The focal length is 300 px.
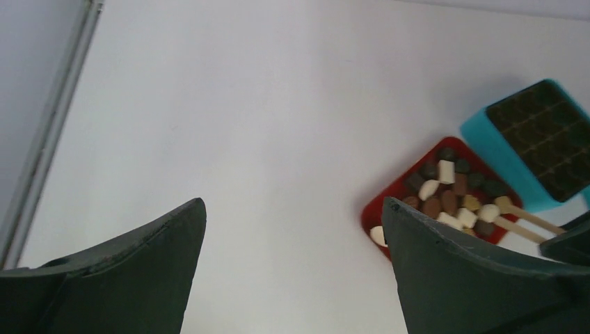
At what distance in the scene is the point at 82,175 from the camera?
1.372 feet

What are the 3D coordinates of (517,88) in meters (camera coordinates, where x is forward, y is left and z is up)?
(0.585, -0.437, 0.159)

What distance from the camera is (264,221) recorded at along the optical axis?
426 mm

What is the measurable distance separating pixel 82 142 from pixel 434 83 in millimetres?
602

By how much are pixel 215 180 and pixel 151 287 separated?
1.167ft

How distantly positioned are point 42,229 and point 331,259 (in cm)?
38.5

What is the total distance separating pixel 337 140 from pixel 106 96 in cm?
37.4

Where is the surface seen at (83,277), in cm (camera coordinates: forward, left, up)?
(6.3, 4.5, -2.3)

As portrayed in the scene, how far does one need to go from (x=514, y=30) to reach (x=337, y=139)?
50.7cm

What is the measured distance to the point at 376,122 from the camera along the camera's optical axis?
512 millimetres

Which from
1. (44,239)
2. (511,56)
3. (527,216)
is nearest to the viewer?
(44,239)

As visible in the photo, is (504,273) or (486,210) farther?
(486,210)

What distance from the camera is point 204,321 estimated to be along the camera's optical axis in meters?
0.370

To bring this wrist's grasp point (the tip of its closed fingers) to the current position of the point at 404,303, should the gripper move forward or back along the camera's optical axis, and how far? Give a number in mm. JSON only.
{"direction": "back", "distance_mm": 31}

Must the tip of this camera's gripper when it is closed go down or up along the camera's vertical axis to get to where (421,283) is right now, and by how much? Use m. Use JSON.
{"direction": "down", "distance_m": 0.022}

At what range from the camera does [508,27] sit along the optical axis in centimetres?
64.9

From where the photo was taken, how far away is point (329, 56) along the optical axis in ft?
1.813

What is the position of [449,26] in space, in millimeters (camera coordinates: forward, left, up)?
(626, -322, 300)

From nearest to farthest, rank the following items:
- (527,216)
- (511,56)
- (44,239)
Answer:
(44,239)
(527,216)
(511,56)

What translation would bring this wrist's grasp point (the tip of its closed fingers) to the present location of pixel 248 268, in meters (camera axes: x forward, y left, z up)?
(0.250, 0.063, -0.116)

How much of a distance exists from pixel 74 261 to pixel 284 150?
1.320 feet

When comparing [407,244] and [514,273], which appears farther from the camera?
[407,244]

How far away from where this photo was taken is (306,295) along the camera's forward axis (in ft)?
1.298

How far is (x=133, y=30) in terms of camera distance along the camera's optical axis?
520 mm

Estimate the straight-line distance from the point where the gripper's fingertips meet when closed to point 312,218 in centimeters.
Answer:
29.3

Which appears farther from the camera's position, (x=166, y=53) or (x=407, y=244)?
(x=166, y=53)

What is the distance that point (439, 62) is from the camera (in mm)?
583
